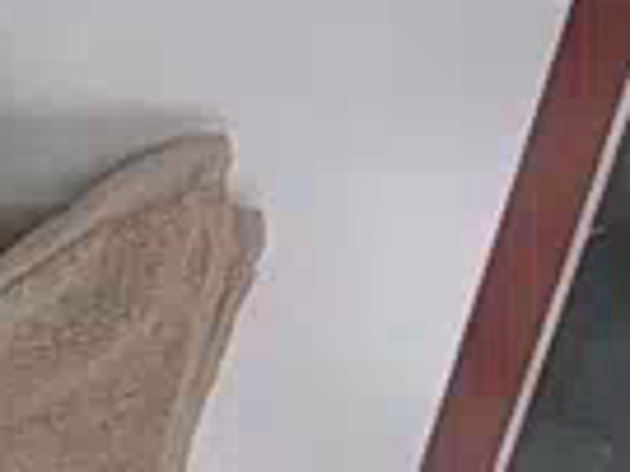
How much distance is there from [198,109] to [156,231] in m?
0.041

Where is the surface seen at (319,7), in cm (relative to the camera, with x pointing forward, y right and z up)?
(32.2, 0.1, 7.3)

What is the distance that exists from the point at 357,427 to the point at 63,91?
23.3 cm

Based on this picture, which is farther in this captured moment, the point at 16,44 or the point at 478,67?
the point at 478,67

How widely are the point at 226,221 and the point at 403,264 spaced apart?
12.7cm

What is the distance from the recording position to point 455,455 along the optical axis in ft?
9.741

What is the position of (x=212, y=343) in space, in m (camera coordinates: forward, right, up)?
(0.327, -0.033, -0.034)

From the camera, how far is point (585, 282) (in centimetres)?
330.1

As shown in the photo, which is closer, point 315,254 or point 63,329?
point 63,329

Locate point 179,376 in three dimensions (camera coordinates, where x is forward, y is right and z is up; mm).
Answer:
(318, -42, -43)

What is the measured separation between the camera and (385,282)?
1.354ft

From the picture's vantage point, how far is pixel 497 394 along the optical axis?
3036mm

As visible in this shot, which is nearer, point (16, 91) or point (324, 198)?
point (16, 91)

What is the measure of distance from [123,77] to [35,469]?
115 millimetres

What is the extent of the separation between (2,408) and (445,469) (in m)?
2.801

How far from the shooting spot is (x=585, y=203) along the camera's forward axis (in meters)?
2.982

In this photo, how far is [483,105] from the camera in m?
0.413

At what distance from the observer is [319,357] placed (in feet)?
1.310

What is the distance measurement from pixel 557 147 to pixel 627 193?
0.730 m

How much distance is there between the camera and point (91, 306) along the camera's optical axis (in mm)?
278

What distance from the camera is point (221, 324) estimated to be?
1.078 ft
